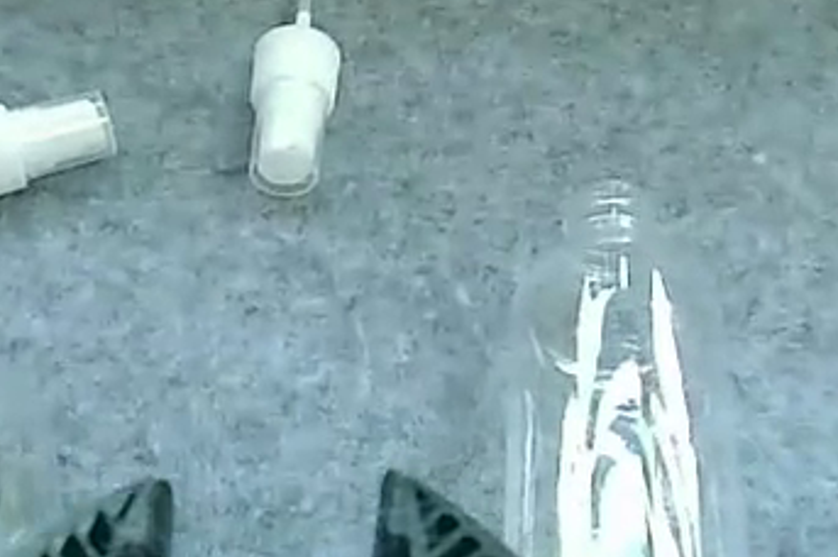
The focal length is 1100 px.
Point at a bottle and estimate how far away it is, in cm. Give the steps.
Location: (624, 499)
Opposite edges: (507, 451), (733, 427)
Apparent span = sqrt((733 - 507)**2 + (451 - 427)**2) = 227 px
True span ~ 4.7 cm
Depth = focal length * true span / apparent span = 1100 * 4.7 / 227 = 22.8 cm
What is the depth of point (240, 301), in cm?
25.7
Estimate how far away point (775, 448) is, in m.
0.226
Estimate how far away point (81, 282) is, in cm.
26.3
